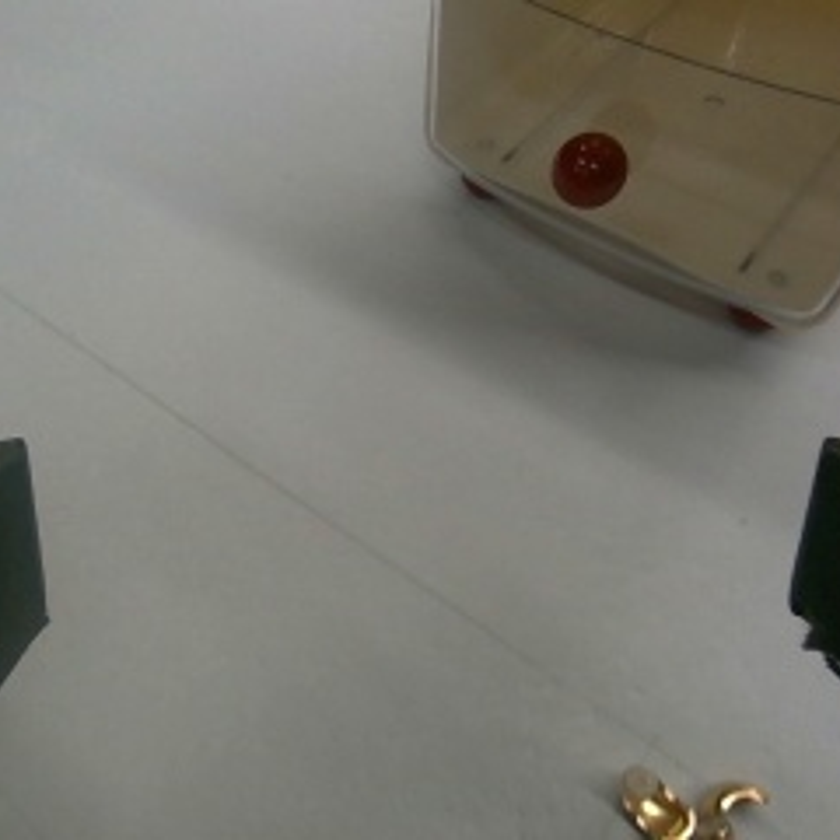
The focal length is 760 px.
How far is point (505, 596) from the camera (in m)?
0.178
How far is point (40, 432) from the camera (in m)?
0.212
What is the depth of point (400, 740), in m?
0.162
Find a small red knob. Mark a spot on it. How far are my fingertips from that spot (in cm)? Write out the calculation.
Where the fingertips would meet: pixel (405, 463), depth ~ 11.2 cm
Small red knob: pixel (589, 166), depth ~ 17.5 cm
Ahead = object depth - fingertip depth = 17.5 - 11.2 = 6.3 cm
Right of the fingertips ~ 4.8 cm
Down from the fingertips ~ -6.5 cm
Straight-line distance = sqrt(ahead**2 + right**2 + down**2) = sqrt(6.3**2 + 4.8**2 + (-6.5)**2) = 10.2 cm
